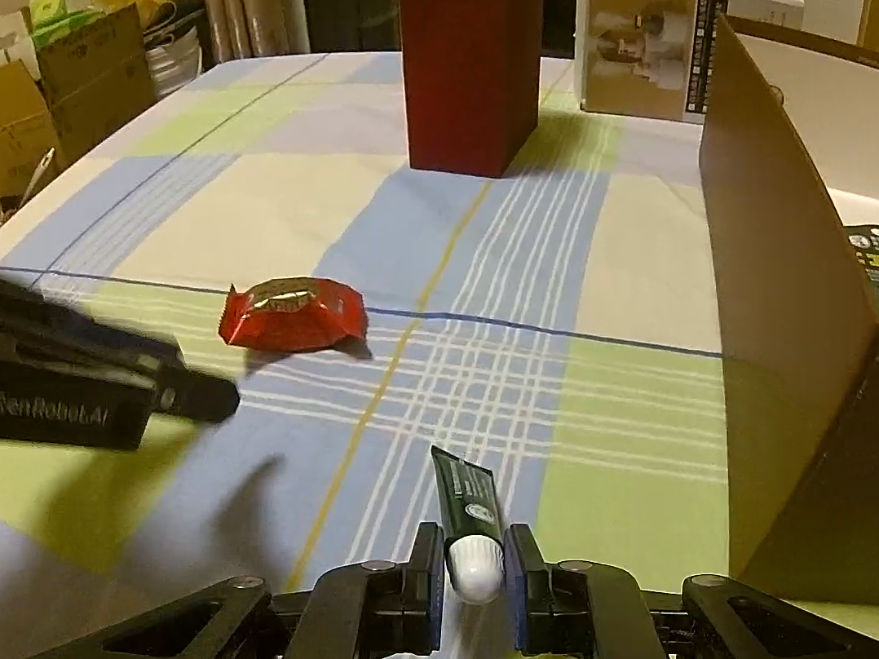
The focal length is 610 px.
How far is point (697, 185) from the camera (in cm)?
38.6
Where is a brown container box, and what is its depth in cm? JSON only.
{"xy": [768, 254], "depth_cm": 19.9}
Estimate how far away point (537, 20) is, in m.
0.375
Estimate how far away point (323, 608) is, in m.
0.082
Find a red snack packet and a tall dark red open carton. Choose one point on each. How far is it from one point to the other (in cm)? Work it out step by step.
Red snack packet: at (292, 315), depth: about 26.3 cm
Tall dark red open carton: at (471, 66), depth: about 33.9 cm
Difference across the image: about 18.5 cm
Depth difference = 33.9 - 26.3 = 7.6 cm
Straight-line distance = sqrt(difference across the image^2 + depth difference^2) = sqrt(18.5^2 + 7.6^2) = 20.0 cm
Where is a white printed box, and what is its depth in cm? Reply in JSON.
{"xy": [646, 50], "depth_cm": 42.6}
